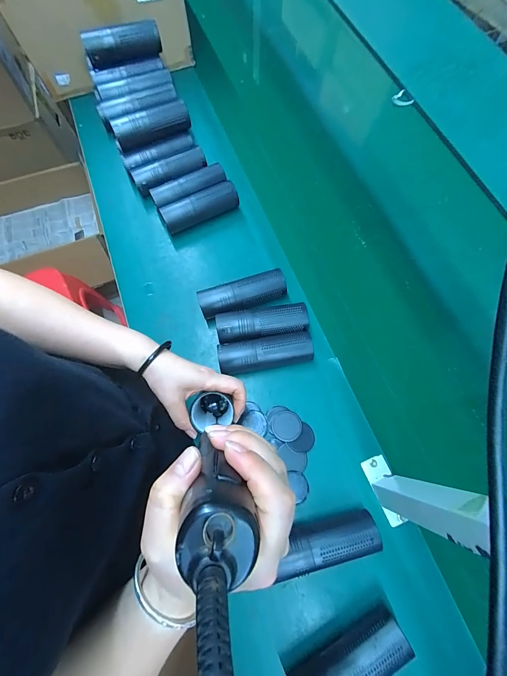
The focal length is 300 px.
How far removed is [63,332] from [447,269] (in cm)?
69.5

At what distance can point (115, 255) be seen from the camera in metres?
0.623

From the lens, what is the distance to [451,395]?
1.752ft

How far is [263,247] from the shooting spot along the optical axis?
0.646m

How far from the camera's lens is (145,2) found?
67.9 cm

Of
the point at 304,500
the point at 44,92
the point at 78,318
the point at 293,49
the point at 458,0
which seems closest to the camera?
the point at 78,318

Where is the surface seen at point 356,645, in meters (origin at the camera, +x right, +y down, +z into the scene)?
(0.130, 0.391, 0.377)

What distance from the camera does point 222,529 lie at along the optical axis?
4.90 inches

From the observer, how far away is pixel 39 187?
118.6 cm

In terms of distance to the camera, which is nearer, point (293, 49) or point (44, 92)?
point (44, 92)

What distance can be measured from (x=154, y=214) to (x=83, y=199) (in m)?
0.833

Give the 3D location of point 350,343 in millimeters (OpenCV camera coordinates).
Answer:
(207, 12, 632)

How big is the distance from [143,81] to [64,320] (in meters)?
0.653

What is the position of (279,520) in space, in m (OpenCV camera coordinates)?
(0.013, 0.089, 0.145)

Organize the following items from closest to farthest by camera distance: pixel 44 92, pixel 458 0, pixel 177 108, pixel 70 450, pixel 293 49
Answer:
pixel 70 450
pixel 177 108
pixel 458 0
pixel 44 92
pixel 293 49

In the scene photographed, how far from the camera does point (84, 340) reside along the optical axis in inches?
13.12

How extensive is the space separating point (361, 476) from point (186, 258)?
522mm

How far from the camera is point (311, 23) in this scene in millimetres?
1623

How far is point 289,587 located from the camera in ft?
1.468

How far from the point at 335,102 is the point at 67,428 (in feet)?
8.235

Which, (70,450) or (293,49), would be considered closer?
(70,450)

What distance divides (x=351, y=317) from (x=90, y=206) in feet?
3.963

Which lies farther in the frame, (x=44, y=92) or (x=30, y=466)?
(x=44, y=92)
